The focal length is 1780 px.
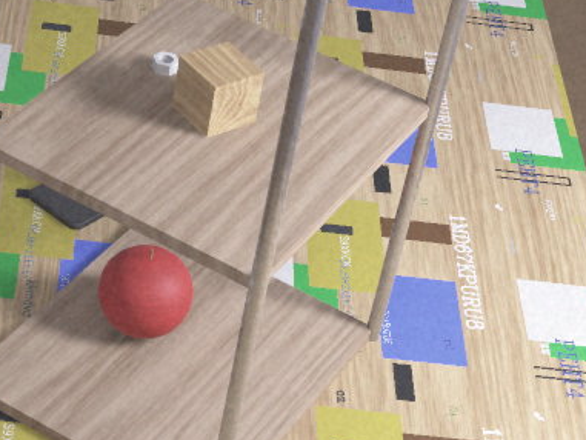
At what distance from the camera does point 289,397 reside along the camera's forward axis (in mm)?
1547

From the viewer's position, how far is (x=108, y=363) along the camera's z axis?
1.542 m

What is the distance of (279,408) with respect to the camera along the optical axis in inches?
60.43

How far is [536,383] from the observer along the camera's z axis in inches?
64.28

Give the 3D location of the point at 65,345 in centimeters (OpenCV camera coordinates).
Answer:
(-19.8, 10.9, 155.0)

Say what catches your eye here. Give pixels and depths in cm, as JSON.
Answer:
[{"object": "cube", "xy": [217, 88], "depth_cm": 136.5}]

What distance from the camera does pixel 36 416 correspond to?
58.23 inches

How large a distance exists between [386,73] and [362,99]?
530mm

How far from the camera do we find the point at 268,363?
157.6cm

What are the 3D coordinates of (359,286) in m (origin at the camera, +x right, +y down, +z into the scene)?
(0.063, 0.063, 1.697)

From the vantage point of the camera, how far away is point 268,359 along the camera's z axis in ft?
5.185

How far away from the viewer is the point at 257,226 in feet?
4.319
